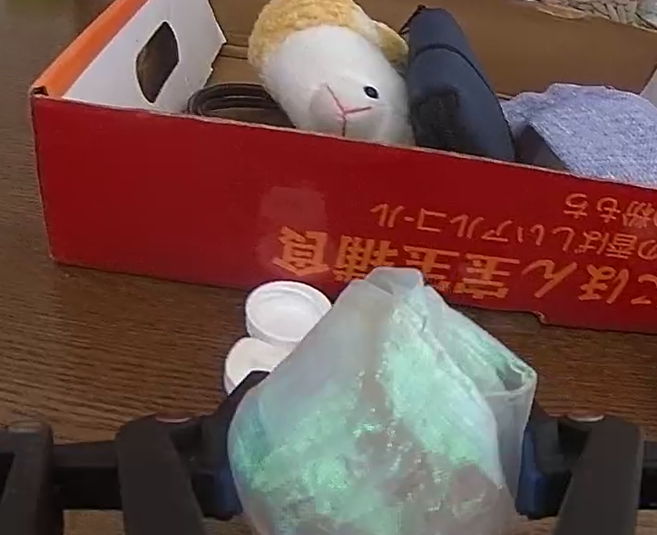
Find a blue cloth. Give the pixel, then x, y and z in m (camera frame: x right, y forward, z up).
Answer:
[615,145], at (0.127, 0.279, 0.053)

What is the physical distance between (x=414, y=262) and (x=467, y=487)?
0.142 meters

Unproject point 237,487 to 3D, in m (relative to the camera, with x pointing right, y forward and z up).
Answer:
(-0.015, 0.104, -0.035)

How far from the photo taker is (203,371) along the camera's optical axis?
220mm

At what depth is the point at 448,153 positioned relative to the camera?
20.7 cm

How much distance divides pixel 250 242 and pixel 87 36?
0.341 ft

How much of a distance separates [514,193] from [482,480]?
0.439 feet

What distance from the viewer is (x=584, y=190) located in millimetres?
212

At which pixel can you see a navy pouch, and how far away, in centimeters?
(451, 84), 23.7 centimeters

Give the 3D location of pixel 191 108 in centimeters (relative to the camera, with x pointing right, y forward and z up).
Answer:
(-6.8, 32.1, 7.7)

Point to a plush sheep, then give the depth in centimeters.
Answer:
(334, 65), 26.9 centimeters

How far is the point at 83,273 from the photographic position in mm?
247

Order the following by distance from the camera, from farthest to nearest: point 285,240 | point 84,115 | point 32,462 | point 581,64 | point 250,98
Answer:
point 581,64, point 250,98, point 285,240, point 84,115, point 32,462

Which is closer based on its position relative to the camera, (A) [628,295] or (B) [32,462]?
(B) [32,462]

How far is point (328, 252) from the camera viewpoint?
0.235 m

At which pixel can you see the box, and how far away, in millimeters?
(390, 230), 227 millimeters

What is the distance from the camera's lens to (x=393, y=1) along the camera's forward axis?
0.395m

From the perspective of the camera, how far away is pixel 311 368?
0.111m

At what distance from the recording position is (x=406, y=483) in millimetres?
98

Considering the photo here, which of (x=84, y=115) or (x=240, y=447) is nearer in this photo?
(x=240, y=447)

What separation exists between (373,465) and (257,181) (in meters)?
0.134
